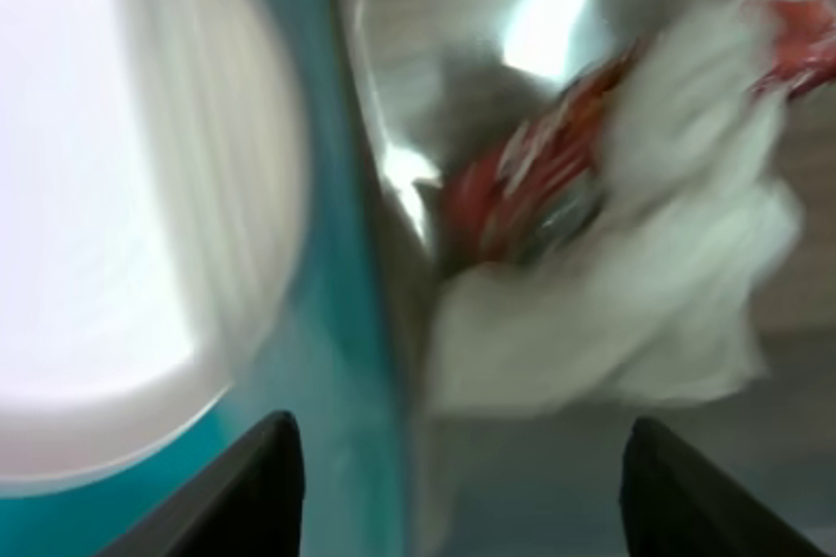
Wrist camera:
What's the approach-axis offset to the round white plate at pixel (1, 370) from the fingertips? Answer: Approximately 0.103 meters
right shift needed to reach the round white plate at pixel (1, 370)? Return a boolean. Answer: False
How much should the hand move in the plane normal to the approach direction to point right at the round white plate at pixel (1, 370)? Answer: Left: 0.147 meters; down: 0.069 meters
